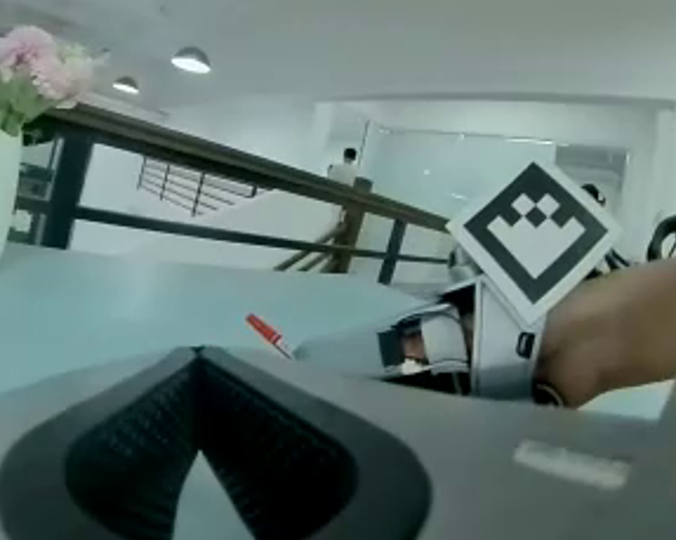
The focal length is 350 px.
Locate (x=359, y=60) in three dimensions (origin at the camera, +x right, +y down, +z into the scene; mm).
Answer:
(376, -2304, 3728)

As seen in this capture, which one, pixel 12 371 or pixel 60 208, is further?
pixel 60 208

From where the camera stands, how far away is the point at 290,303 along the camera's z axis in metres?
0.803

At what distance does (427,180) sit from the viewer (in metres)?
5.554

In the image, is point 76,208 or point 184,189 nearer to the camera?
point 76,208

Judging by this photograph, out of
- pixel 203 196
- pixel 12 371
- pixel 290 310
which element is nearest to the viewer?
pixel 12 371

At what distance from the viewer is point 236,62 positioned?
490.5cm

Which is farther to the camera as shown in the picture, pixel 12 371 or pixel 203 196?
pixel 203 196

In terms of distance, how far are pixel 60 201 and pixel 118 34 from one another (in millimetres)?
6354

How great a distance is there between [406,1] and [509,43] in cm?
122.8

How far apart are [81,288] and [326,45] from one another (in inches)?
175.77

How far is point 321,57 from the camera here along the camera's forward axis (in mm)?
4005

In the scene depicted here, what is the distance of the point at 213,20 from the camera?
14.390 feet

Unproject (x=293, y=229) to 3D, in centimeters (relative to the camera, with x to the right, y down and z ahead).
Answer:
(-40.5, -36.8, 338.1)

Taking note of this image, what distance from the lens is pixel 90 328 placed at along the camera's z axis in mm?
356

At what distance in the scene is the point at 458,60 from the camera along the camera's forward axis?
3161 mm

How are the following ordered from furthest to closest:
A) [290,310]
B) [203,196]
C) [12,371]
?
[203,196]
[290,310]
[12,371]

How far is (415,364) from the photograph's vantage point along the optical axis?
215 millimetres

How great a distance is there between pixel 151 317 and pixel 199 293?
175 millimetres

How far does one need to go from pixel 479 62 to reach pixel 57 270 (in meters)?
3.664

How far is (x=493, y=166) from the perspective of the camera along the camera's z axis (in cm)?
503.1

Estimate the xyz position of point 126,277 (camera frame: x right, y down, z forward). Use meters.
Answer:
(-0.362, 0.027, 0.558)

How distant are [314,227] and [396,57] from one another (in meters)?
1.985
